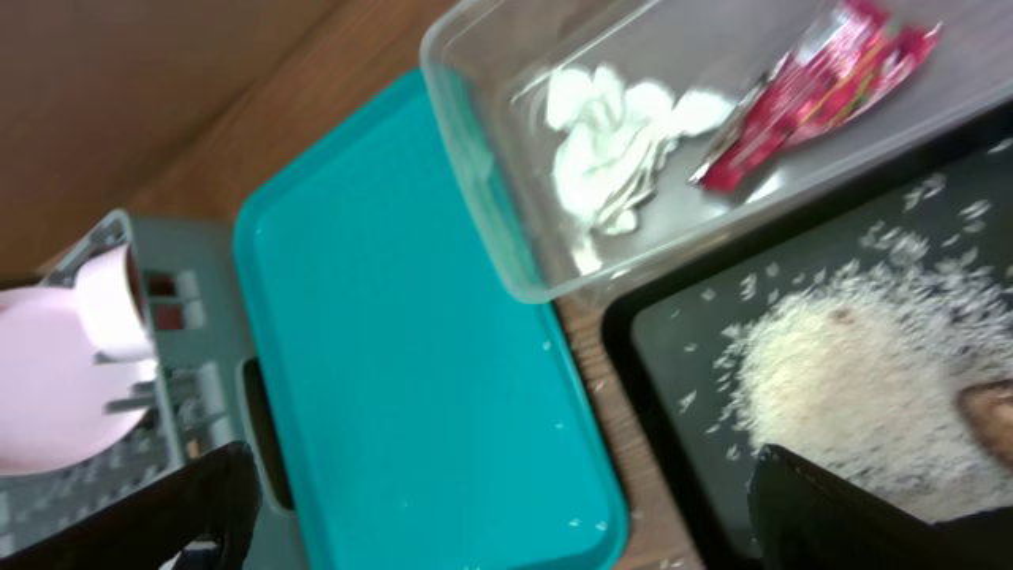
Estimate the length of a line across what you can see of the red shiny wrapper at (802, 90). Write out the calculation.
True span ≈ 4.8 cm
Edge pixels: (779, 63), (835, 128)
Apparent span = √((835 − 779)² + (128 − 63)²) = 86 px
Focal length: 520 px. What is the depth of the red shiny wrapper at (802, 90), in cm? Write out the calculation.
Distance = focal length × true span / apparent span = 520 × 4.8 / 86 = 29.0 cm
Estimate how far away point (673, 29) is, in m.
0.34
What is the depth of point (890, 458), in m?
0.28
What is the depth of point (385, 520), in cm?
43.9
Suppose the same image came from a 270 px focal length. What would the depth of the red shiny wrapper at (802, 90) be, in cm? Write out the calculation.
Distance = focal length × true span / apparent span = 270 × 4.8 / 86 = 15.1 cm
